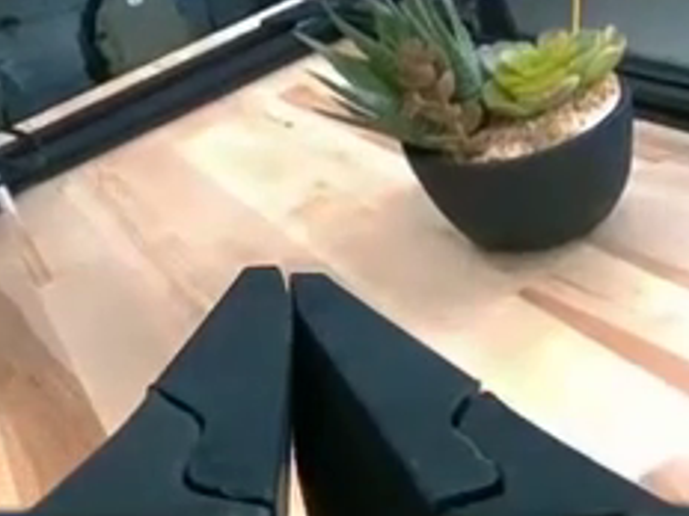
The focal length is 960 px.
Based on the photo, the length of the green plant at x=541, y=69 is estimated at 58 mm.
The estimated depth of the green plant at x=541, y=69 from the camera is 415 mm.
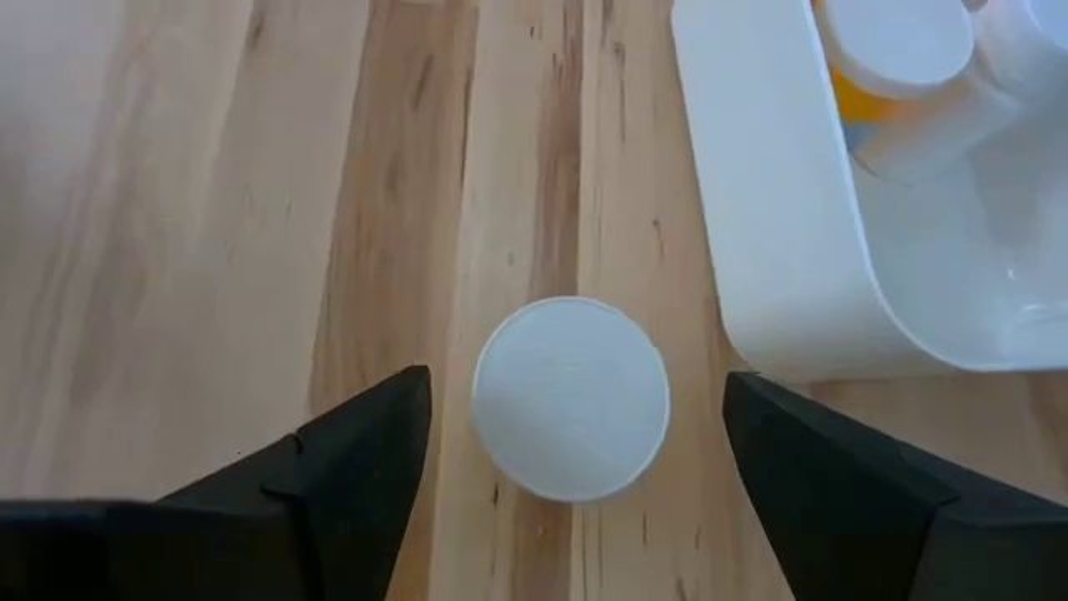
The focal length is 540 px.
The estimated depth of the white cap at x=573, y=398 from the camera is 126 mm.
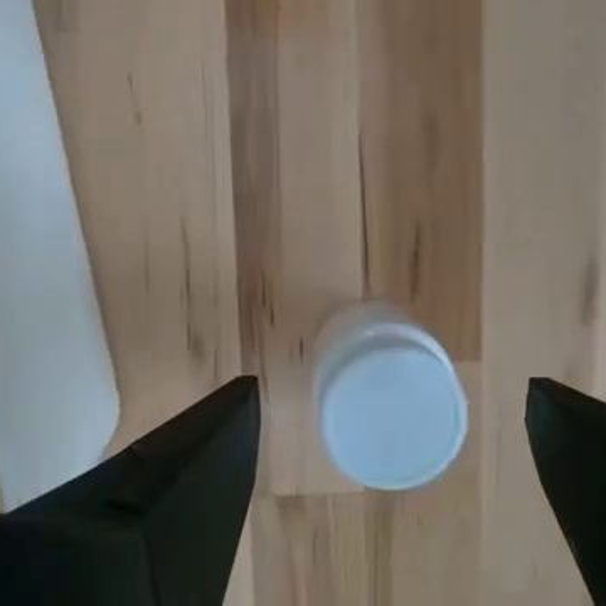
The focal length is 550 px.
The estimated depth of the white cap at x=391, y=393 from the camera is 125 mm.
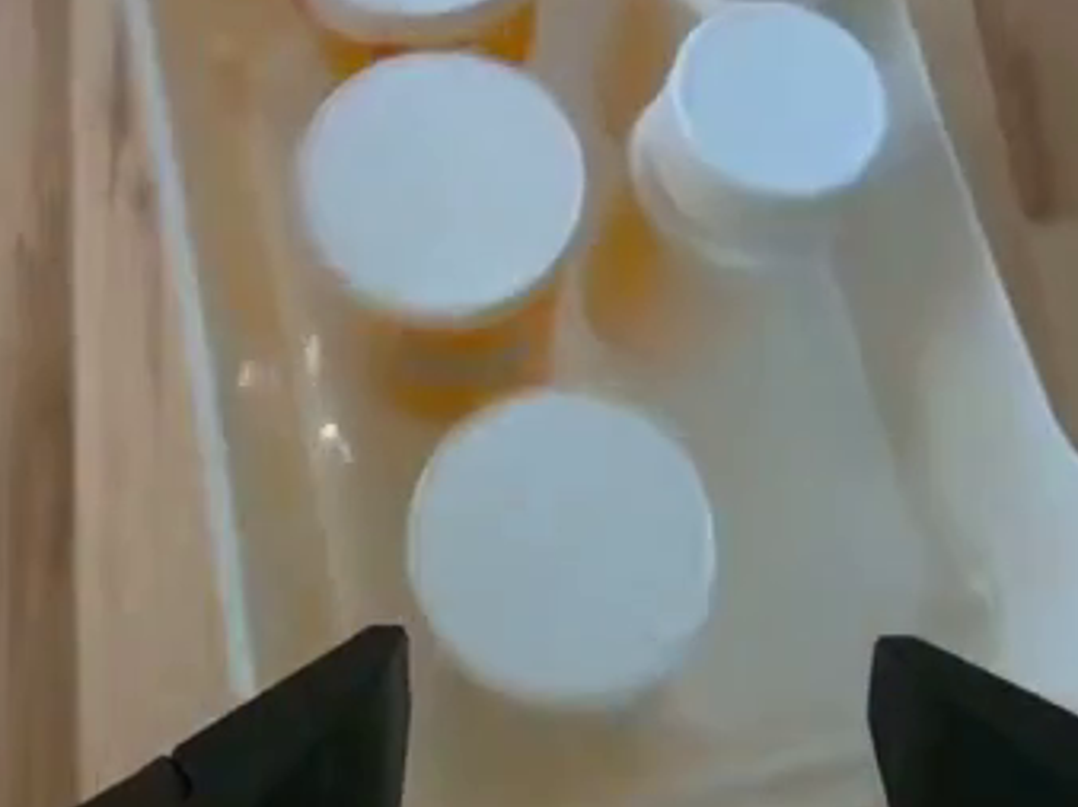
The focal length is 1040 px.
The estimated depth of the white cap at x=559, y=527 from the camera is 156 mm.
